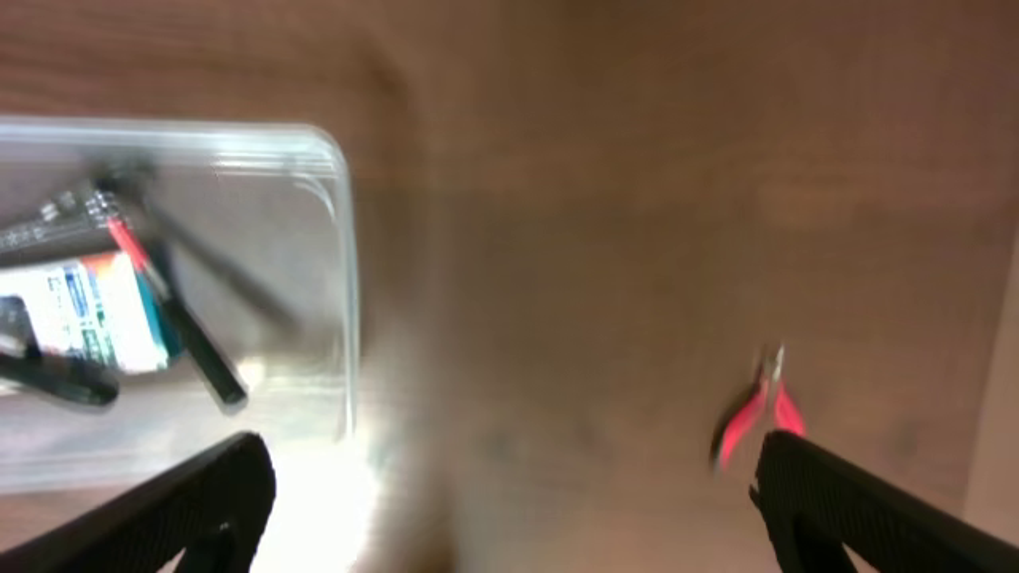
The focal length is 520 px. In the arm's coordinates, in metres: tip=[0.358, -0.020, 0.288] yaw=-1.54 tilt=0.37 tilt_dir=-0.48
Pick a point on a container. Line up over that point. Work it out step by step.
Container: at (249, 182)
Going straight down, the gripper lands at: (432, 287)
Error right in the picture ≈ -0.126 m
Error up in the picture ≈ 0.076 m
Picture right, in the arm's axes = (cos(yaw), sin(yaw)) = (cos(-1.54), sin(-1.54)) = (0.031, -1.000)
Picture up, in the arm's axes = (-sin(yaw), cos(yaw)) = (1.000, 0.031)
Move = error right × picture right + error up × picture up = -0.126 × (0.031, -1.000) + 0.076 × (1.000, 0.031) = (0.072, 0.128) m
Target = tip + move = (0.358, -0.020) + (0.072, 0.128) = (0.430, 0.108) m
Length of the move = √(0.072² + 0.128²) = 0.147 m
Lined up to begin with (within 0.02 m)? 0.147 ≥ 0.02, so no
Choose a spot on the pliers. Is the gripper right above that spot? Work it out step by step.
Pliers: at (766, 395)
Going straight down, the gripper lands at: (432, 287)
Error right in the picture ≈ 0.289 m
Error up in the picture ≈ -0.101 m
Picture right, in the arm's axes = (cos(yaw), sin(yaw)) = (cos(-1.54), sin(-1.54)) = (0.031, -1.000)
Picture up, in the arm's axes = (-sin(yaw), cos(yaw)) = (1.000, 0.031)
Move = error right × picture right + error up × picture up = 0.289 × (0.031, -1.000) + (-0.101) × (1.000, 0.031) = (-0.092, -0.292) m
Target = tip + move = (0.358, -0.020) + (-0.092, -0.292) = (0.266, -0.312) m
Length of the move = √((-0.092)² + (-0.292)²) = 0.306 m
Lined up (within 0.02 m)? 0.306 ≥ 0.02, so no
